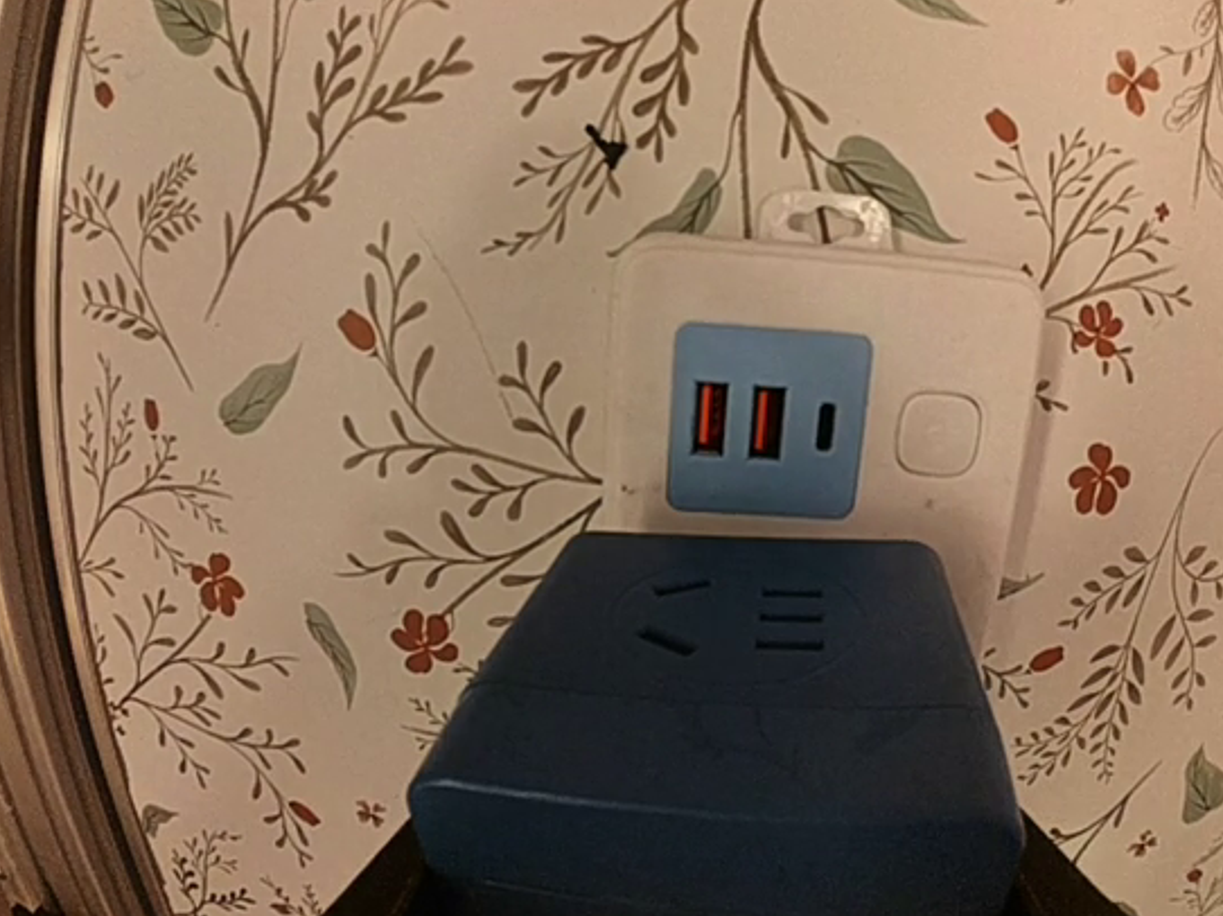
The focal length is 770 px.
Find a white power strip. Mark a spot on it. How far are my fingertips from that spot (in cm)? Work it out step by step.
Where the fingertips would meet: at (712, 814), depth ≈ 9.3 cm
White power strip: at (971, 332), depth ≈ 12.8 cm
Forward = object depth - fingertip depth = 12.8 - 9.3 = 3.5 cm
Right of the fingertips ≈ 4.6 cm
Down from the fingertips ≈ -6.7 cm
Straight-line distance = sqrt(forward^2 + right^2 + down^2) = sqrt(3.5^2 + 4.6^2 + (-6.7)^2) = 8.8 cm
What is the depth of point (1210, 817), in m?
0.19
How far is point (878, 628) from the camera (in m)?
0.09
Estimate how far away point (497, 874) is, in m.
0.07
